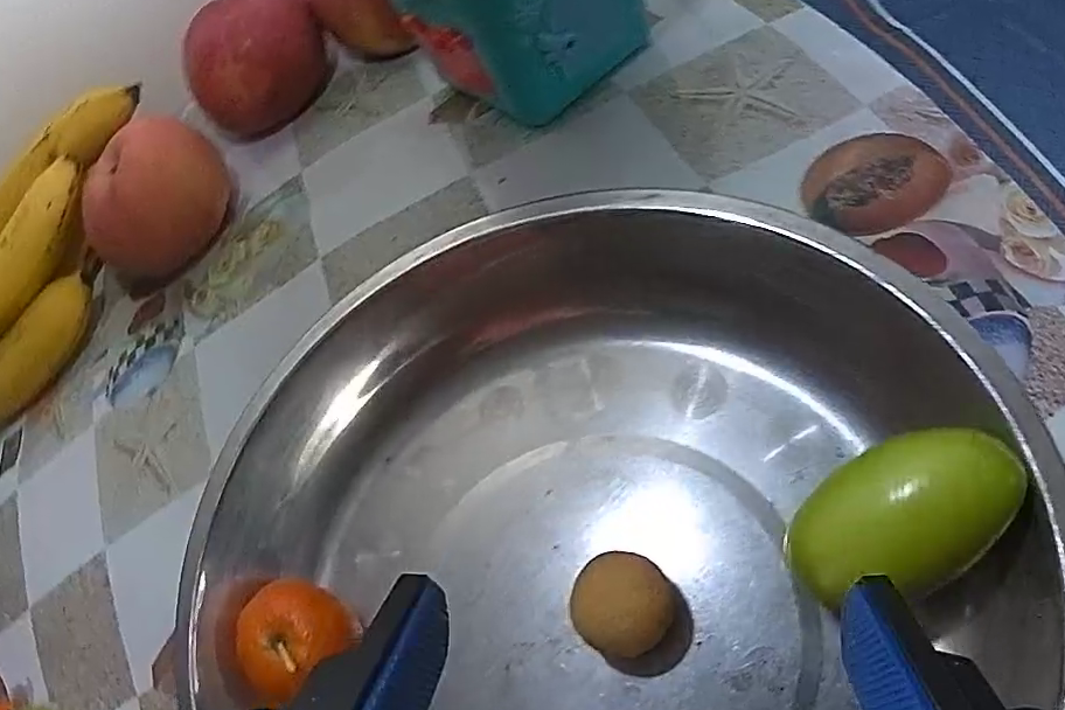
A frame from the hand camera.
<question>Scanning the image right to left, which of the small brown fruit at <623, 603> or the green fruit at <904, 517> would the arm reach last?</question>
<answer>The small brown fruit.</answer>
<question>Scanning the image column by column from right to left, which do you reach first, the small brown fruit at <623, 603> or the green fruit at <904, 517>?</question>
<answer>The green fruit.</answer>
